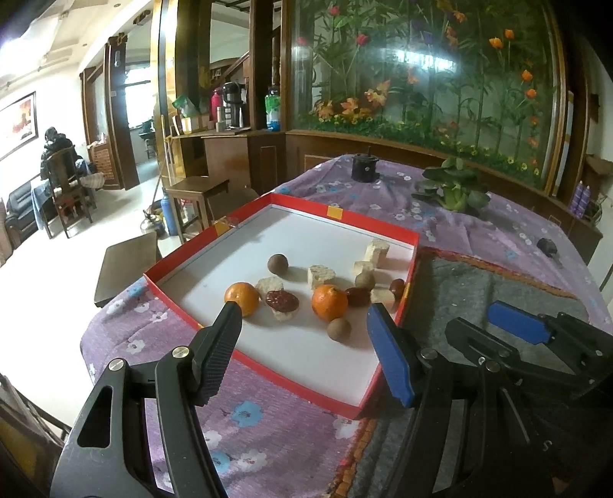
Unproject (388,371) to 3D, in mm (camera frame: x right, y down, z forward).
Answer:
(33, 48, 80)

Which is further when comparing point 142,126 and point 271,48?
point 142,126

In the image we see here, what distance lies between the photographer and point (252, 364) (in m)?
0.164

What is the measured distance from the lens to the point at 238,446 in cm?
12.0

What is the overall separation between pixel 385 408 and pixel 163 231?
203.1 cm

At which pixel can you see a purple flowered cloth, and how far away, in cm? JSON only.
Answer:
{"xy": [267, 428], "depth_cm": 13.6}

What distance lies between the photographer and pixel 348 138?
4.129 feet

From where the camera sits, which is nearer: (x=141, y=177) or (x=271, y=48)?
(x=271, y=48)

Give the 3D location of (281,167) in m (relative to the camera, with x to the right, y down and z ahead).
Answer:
(-0.155, -0.567, 1.554)

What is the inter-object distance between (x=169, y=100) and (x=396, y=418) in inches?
89.27

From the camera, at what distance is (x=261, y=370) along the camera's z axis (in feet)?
0.530

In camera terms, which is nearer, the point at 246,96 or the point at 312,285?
the point at 312,285

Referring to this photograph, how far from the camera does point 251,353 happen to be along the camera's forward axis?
191 mm

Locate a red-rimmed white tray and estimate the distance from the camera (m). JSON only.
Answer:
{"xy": [215, 252], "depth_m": 0.305}

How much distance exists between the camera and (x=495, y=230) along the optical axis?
379 millimetres

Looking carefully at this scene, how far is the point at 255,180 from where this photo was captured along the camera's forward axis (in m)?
1.545

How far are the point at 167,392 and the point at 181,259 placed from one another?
0.254 m

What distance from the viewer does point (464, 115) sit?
97.5cm

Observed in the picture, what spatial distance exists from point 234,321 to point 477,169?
0.531 m
